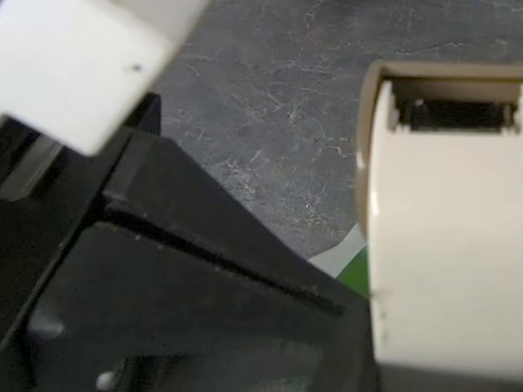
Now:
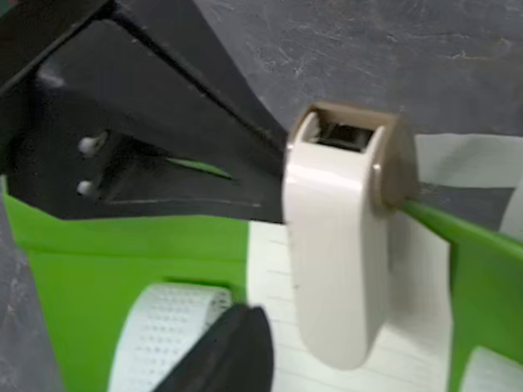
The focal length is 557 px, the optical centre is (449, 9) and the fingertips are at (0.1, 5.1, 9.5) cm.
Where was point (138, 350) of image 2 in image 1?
out of view
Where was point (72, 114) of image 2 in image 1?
[81, 355]
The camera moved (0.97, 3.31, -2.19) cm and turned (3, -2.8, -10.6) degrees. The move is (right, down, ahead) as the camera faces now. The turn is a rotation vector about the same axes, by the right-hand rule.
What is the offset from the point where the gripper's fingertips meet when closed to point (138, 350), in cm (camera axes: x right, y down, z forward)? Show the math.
Same point in image 1: out of view, so can't triangulate
Depth by eye ≈ 17.4 cm
Right of the camera ≈ -9.8 cm
Down from the camera ≈ 9.9 cm
From the fingertips = (right, down, depth) - fingertips = (-9.8, 9.9, 17.4) - (0.1, 5.1, 9.5) = (-9.9, 4.8, 7.9) cm
Between the fingers? no
